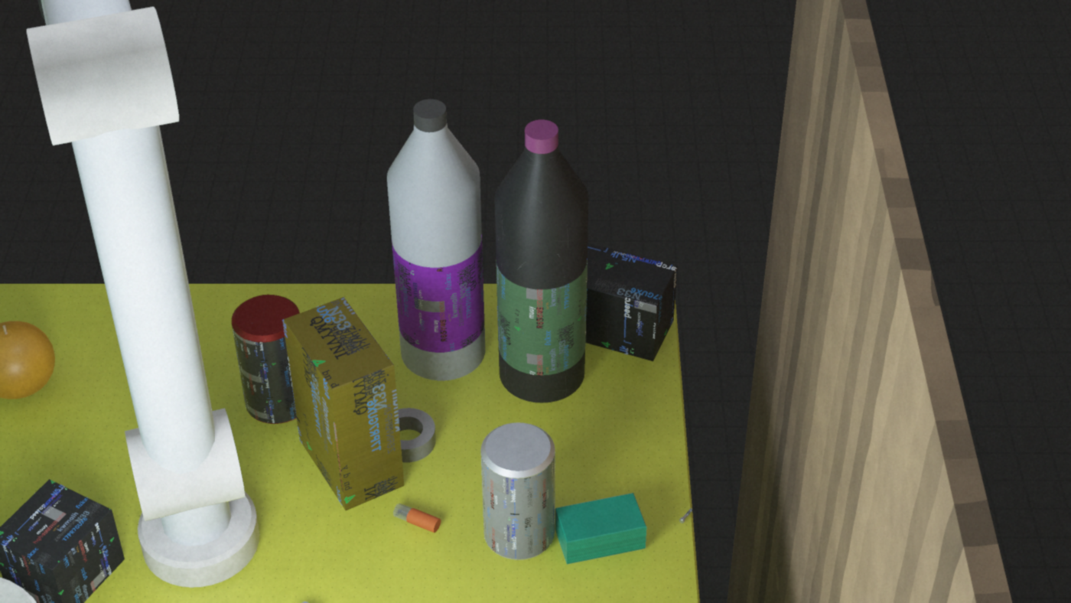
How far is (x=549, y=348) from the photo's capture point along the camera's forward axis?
170.1cm

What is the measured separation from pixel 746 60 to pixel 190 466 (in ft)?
7.218

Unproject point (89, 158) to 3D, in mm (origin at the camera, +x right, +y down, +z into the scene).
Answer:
(-321, -103, 1252)

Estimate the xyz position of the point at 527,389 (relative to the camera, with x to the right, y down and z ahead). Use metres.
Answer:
(-0.008, 0.088, 1.742)

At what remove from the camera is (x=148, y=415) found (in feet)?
4.775

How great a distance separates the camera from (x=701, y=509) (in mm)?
2631

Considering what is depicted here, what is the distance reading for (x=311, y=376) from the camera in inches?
62.26

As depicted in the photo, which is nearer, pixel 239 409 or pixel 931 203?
pixel 239 409

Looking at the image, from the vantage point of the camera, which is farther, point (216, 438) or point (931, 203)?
point (931, 203)

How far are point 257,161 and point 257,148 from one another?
0.042m

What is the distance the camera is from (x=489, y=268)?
3.033 meters

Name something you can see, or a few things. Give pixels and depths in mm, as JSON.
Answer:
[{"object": "plug", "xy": [417, 517], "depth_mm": 1627}]

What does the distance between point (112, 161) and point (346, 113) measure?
6.988 feet

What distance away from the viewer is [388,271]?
3028 millimetres

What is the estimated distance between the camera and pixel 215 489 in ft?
4.989

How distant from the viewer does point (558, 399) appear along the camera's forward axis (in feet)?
5.755

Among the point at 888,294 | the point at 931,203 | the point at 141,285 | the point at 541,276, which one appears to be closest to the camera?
the point at 888,294

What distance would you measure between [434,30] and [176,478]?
2182 mm
